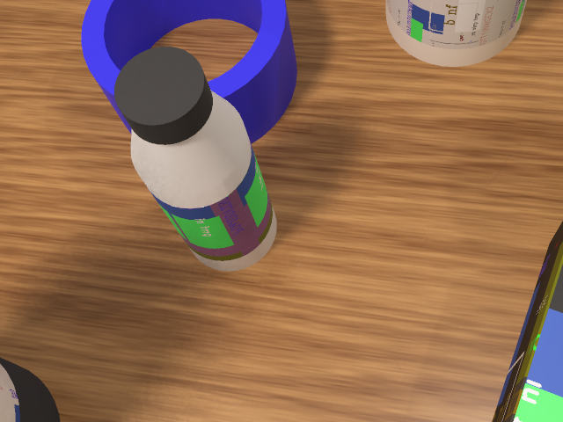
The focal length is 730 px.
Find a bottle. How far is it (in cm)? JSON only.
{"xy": [196, 158], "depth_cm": 25.2}
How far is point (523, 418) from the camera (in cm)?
23.7
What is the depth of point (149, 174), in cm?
26.1
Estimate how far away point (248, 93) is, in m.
0.331
